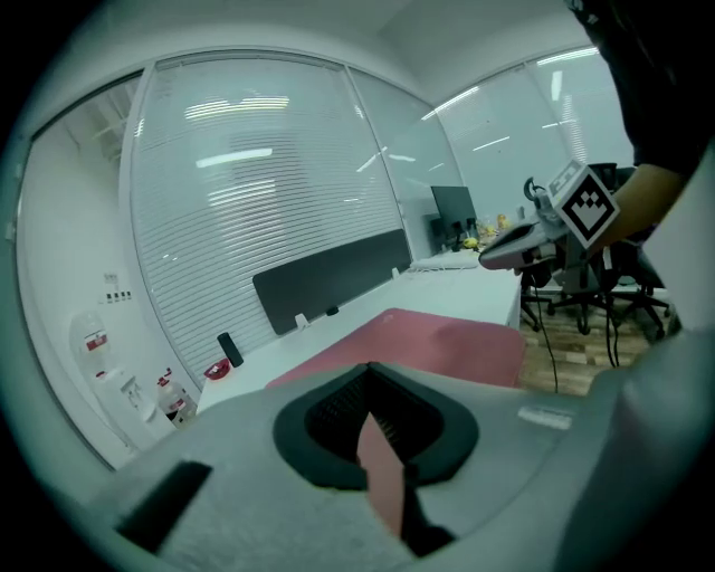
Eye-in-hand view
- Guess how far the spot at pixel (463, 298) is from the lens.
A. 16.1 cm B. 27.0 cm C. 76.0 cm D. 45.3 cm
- D
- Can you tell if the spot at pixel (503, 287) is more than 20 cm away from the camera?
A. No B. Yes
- B
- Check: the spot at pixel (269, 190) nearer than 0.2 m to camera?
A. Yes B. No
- B
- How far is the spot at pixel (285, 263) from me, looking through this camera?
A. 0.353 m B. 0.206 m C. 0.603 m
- C
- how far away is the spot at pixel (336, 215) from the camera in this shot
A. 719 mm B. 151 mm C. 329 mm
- A
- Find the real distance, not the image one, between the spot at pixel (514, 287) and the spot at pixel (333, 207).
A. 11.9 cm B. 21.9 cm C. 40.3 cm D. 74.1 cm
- D
